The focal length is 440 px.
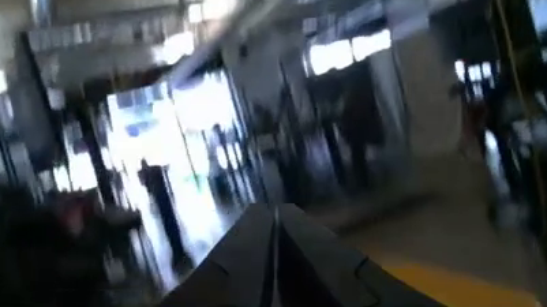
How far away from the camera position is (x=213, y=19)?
4.163m

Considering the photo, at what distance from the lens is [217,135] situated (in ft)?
14.665

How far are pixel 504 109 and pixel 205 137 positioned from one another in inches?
102.52

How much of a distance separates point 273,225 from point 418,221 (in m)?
3.501

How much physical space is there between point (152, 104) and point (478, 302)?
4.144 m

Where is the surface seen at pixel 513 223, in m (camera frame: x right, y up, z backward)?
(1.542, -0.449, -3.022)

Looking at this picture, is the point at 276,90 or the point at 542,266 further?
the point at 276,90

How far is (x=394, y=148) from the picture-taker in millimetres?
4377

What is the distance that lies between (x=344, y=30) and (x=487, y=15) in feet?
4.922

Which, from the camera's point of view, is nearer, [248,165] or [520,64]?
[520,64]

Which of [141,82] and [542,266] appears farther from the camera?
[141,82]

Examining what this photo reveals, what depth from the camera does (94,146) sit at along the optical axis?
4.020 m

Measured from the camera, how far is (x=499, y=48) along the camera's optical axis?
10.124 feet

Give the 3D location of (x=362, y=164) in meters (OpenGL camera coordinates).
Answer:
(0.848, -0.105, -4.436)

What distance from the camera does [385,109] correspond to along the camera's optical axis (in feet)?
14.365

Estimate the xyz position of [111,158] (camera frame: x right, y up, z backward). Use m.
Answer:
(-1.553, -0.052, -4.115)

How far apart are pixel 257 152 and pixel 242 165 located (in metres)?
0.205

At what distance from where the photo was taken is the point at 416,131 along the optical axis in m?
4.135

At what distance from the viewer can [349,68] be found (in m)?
4.409

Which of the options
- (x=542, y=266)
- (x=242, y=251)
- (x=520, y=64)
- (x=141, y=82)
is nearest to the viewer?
(x=242, y=251)

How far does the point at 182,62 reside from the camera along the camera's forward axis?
4321mm

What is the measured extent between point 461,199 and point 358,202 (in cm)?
93.3

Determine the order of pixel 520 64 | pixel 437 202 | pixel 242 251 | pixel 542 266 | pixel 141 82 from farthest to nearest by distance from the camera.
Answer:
pixel 141 82
pixel 437 202
pixel 520 64
pixel 542 266
pixel 242 251
